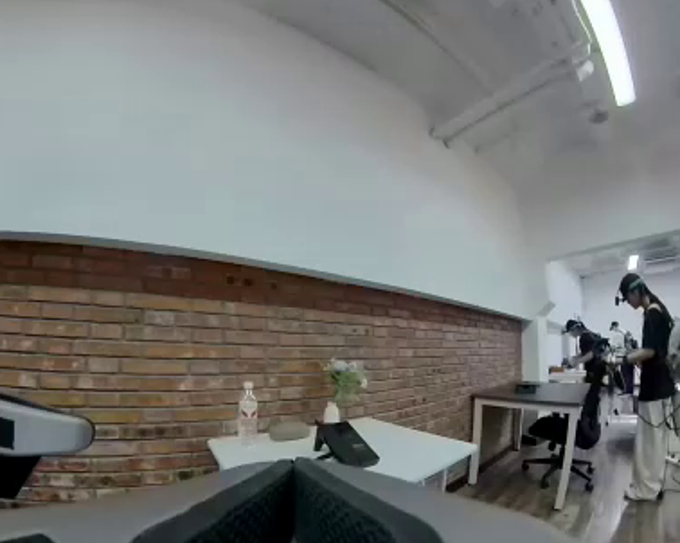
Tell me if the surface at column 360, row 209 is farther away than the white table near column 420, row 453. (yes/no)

Yes

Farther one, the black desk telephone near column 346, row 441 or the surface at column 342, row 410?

The surface at column 342, row 410

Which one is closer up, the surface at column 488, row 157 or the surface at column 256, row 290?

The surface at column 256, row 290

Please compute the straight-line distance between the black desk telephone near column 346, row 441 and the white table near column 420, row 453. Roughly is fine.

~0.3 m

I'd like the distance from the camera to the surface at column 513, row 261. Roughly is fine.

~2.6 m

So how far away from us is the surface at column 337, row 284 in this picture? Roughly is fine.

~1.4 m

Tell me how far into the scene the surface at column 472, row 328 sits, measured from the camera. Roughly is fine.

~2.1 m

